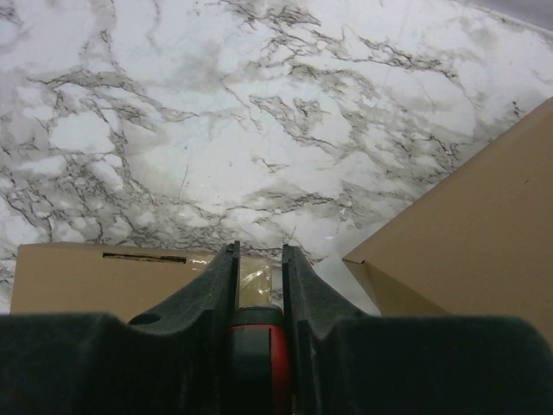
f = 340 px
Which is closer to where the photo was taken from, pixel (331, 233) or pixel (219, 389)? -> pixel (219, 389)
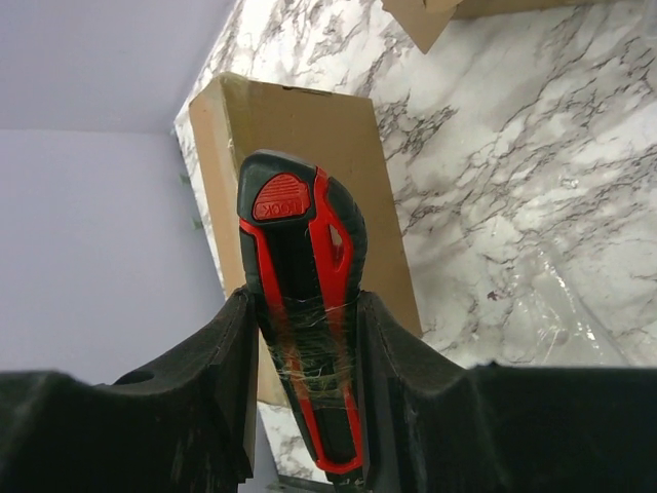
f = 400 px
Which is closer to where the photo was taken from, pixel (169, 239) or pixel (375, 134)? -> pixel (375, 134)
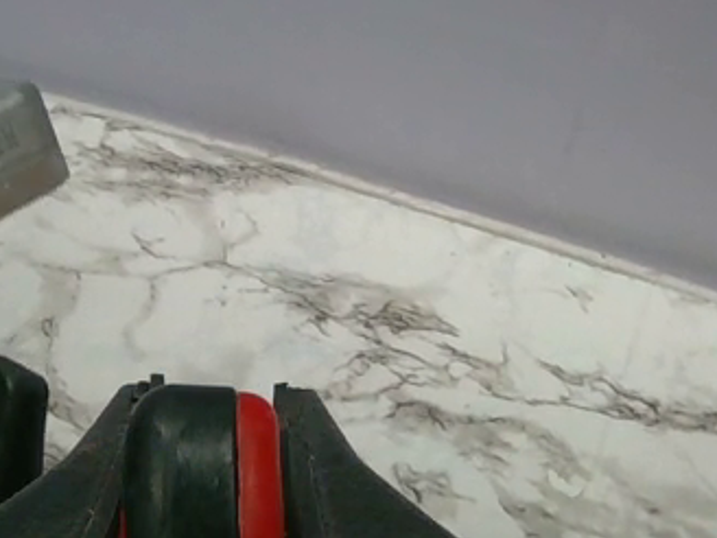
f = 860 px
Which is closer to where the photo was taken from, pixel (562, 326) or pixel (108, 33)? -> pixel (562, 326)
